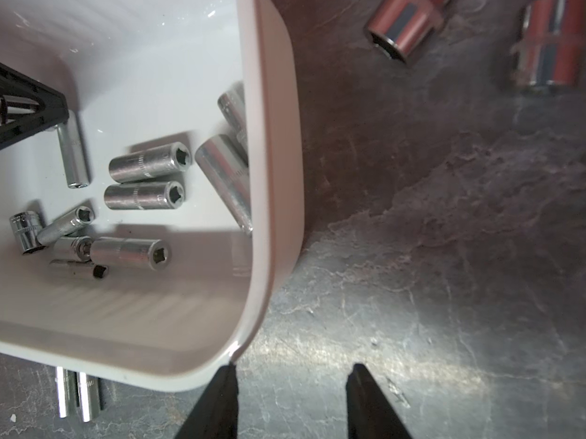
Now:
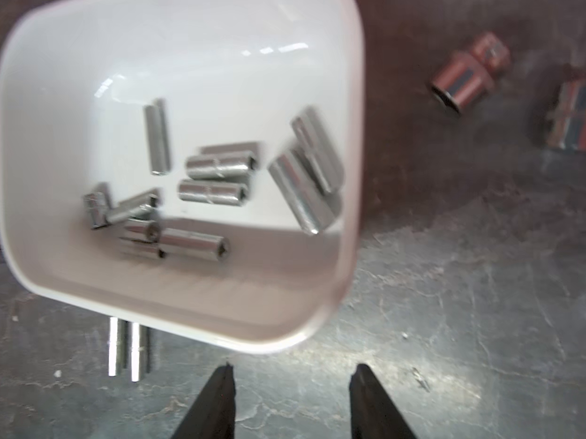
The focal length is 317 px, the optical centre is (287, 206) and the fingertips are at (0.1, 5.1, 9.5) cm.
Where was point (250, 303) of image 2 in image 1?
[186, 322]
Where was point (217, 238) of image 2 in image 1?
[152, 242]
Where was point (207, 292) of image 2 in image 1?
[144, 312]
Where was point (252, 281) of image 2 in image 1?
[197, 294]
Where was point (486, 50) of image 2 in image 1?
out of view
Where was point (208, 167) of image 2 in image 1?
[133, 167]
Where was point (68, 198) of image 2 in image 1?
out of view
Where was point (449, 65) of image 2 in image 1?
[387, 2]
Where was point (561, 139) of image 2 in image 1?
[532, 75]
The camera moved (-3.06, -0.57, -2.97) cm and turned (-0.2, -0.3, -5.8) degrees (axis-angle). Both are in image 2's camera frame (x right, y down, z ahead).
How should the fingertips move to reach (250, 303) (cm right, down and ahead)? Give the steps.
Same point in image 1: (186, 322)
Lens distortion: small
Corrected for the turn = (186, 322) rotated by (0.2, 0.3, 5.8) degrees = (177, 310)
Disparity in x = 177 - 250 = -73 px
Pixels from centre = 177 - 287 = -110 px
Depth = (focal length * move right - pixels from centre * move ahead) / disparity = (317 * (-3.06) - (-110) * (-2.97)) / (-73) = (-970.02 - 326.7) / (-73) = -1296.72 / (-73) = 17.8 cm
Right of the camera ≈ -2.1 cm
Down from the camera ≈ 5.1 cm
Offset = (right, down, depth) - fingertips = (-2.1, 5.1, 17.8) - (0.1, 5.1, 9.5) = (-2.2, 0.0, 8.3) cm
Between the fingers? no
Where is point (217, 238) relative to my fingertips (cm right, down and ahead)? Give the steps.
Same point in image 1: (152, 242)
Lens distortion: small
Corrected for the turn = (152, 242) rotated by (0.2, 0.3, 5.8) degrees = (151, 227)
Disparity in x = 151 - 217 = -66 px
Pixels from centre = 151 - 287 = -136 px
Depth = (focal length * move right - pixels from centre * move ahead) / disparity = (317 * (-3.06) - (-136) * (-2.97)) / (-66) = (-970.02 - 403.92) / (-66) = -1373.94 / (-66) = 20.8 cm
Right of the camera ≈ -4.6 cm
Down from the camera ≈ 1.9 cm
Offset = (right, down, depth) - fingertips = (-4.6, 1.9, 20.8) - (0.1, 5.1, 9.5) = (-4.7, -3.2, 11.3) cm
Between the fingers? no
